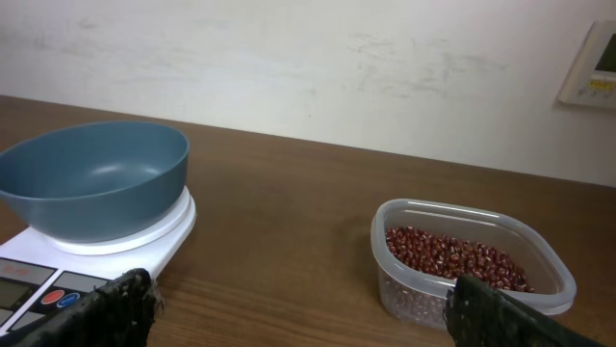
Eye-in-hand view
The distance from the camera to pixel (321, 46) minus the distance to pixel (175, 188) comes out to 0.239 meters.
Pixel (425, 208) sits 0.329 meters from the camera.
When pixel (416, 217) and pixel (34, 99) are compared by distance to the camera, the closer is pixel (416, 217).
Looking through the camera, pixel (117, 236) is about 0.287 meters away.
